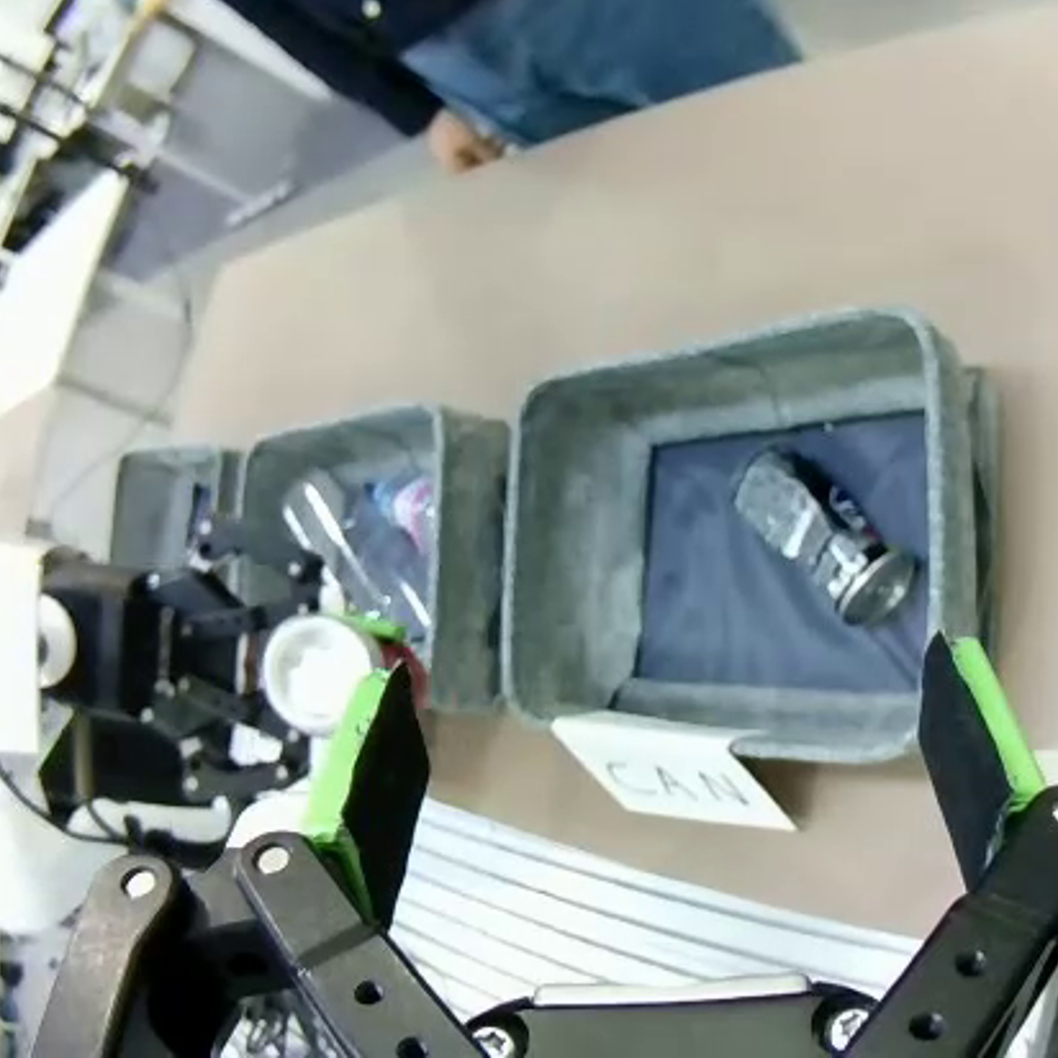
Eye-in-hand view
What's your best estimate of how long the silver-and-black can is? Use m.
0.119
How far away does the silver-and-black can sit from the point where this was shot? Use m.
0.529
